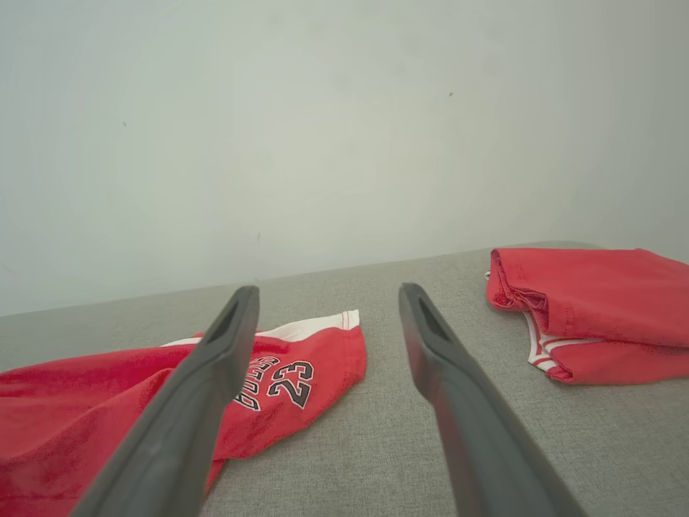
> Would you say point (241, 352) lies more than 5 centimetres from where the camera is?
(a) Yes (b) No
(a)
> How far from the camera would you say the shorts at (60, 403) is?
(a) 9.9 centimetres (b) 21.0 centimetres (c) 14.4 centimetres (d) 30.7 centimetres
(b)
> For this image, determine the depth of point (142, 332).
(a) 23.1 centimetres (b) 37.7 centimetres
(b)
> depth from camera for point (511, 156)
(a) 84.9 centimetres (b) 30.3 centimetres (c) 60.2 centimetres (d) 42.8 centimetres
(c)
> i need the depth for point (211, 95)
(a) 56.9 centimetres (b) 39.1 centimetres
(a)
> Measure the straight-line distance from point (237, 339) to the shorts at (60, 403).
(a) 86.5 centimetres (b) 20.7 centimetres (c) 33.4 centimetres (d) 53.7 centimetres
(b)
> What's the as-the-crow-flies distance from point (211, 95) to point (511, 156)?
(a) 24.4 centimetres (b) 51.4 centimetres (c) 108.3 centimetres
(b)
